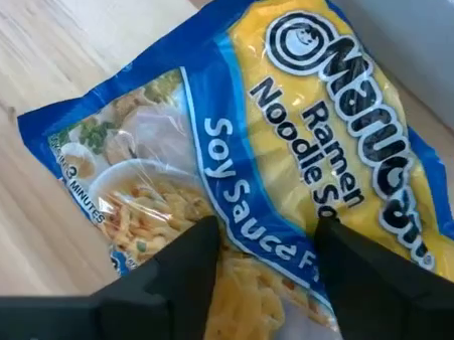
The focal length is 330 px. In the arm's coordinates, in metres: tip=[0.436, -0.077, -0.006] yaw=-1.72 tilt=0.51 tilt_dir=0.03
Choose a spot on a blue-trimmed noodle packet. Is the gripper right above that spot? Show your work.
Blue-trimmed noodle packet: pixel (254, 185)
Going straight down, the gripper lands at: (268, 231)
Error right in the picture: about -0.004 m
Error up in the picture: about 0.013 m
Picture right, in the arm's axes = (cos(yaw), sin(yaw)) = (cos(-1.72), sin(-1.72)) = (-0.149, -0.989)
Picture up, in the arm's axes = (-sin(yaw), cos(yaw)) = (0.989, -0.149)
Move = error right * picture right + error up * picture up = -0.004 * (-0.149, -0.989) + 0.013 * (0.989, -0.149) = (0.013, 0.002) m
Goal = tip + move = (0.436, -0.077) + (0.013, 0.002) = (0.449, -0.075) m
Distance to move = sqrt(0.013^2 + 0.002^2) = 0.013 m
Lined up (within 0.02 m)? 0.013 < 0.02, so yes
